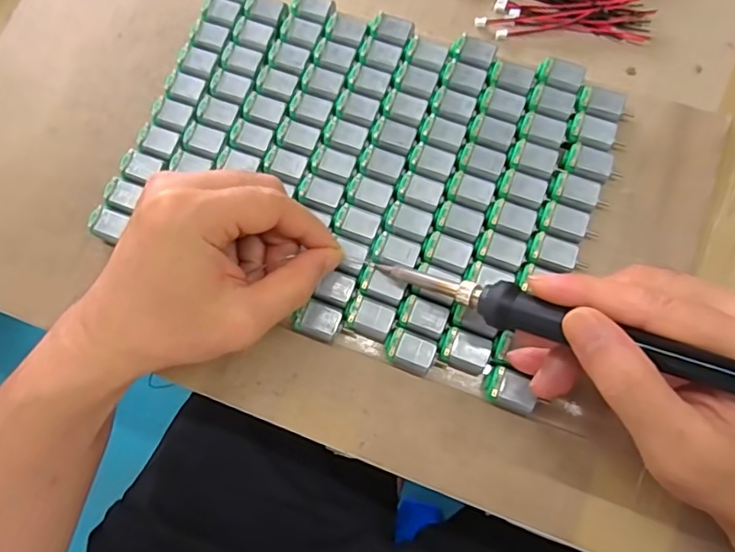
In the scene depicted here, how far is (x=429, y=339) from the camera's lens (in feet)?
0.97

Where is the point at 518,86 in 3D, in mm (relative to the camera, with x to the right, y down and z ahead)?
(90, -113, 328)

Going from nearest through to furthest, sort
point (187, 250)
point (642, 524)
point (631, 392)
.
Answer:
point (631, 392) < point (187, 250) < point (642, 524)

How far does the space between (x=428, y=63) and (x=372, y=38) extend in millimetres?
39

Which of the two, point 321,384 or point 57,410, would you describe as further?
point 321,384

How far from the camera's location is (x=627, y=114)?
32.9cm

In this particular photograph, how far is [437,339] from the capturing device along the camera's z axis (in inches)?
11.67

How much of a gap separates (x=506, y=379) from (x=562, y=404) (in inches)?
1.35

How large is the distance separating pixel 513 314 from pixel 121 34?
12.53 inches

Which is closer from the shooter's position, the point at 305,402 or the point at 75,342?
the point at 75,342

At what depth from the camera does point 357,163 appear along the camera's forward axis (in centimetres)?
32.3

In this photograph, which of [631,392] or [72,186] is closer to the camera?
[631,392]

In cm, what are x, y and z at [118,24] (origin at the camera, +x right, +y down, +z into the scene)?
(-16.8, -16.9, 37.2)

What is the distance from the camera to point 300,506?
40.4cm

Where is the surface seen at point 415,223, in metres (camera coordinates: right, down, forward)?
(0.027, -0.030, 0.312)

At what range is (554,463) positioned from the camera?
0.29 metres

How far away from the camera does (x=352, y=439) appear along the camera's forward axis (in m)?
0.30

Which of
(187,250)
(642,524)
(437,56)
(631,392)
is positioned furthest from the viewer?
(437,56)

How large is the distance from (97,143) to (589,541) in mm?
367

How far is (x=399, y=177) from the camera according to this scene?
31.9 centimetres

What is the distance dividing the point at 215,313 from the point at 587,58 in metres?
0.27

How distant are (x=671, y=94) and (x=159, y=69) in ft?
1.06

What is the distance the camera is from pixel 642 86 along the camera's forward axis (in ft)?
1.10
